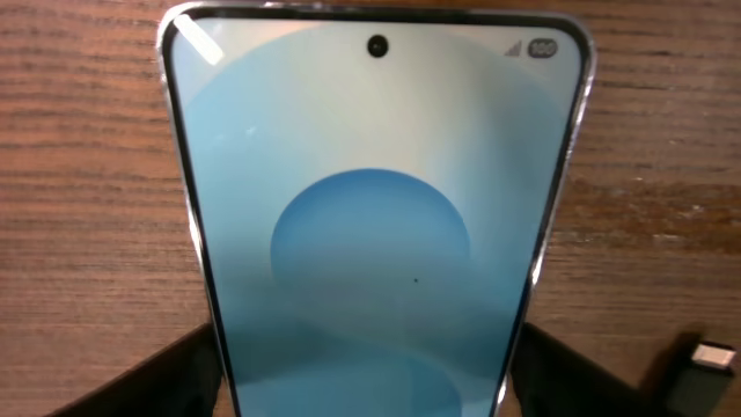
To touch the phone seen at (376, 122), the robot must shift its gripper 0.2 centimeters right, 5.7 centimeters up and 0.7 centimeters back.
